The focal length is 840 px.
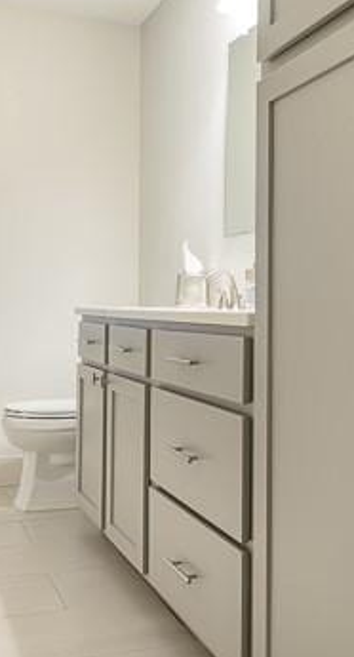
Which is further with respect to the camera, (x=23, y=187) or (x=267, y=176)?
(x=23, y=187)

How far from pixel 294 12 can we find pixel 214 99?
1.96m

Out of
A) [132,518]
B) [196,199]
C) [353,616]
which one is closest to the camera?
[353,616]

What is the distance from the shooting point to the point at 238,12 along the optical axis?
9.30 ft

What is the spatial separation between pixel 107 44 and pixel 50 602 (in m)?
2.77

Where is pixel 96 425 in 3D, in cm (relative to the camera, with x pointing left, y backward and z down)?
(26, -279, 32)

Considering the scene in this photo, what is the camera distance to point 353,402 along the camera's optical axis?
1179 mm

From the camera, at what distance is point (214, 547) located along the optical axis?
1703 millimetres

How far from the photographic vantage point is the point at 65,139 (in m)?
4.09

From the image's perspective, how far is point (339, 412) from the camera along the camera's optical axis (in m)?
1.22

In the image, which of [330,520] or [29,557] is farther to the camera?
[29,557]

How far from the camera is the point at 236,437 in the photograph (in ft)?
5.20

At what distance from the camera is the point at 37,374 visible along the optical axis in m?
4.07

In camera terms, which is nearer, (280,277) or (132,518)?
(280,277)

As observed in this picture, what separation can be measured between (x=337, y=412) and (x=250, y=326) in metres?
0.36

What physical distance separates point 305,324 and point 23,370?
288cm

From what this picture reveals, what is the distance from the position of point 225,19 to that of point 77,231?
53.3 inches

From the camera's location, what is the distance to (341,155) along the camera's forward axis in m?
1.22

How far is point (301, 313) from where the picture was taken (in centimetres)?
134

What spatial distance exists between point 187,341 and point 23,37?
8.72 ft

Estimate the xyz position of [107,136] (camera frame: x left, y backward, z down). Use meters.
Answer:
(0.34, -4.15, -0.96)

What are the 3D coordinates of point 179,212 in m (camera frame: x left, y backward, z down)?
(-0.02, -3.68, -0.51)

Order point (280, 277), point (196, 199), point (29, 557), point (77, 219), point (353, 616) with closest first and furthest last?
point (353, 616) → point (280, 277) → point (29, 557) → point (196, 199) → point (77, 219)
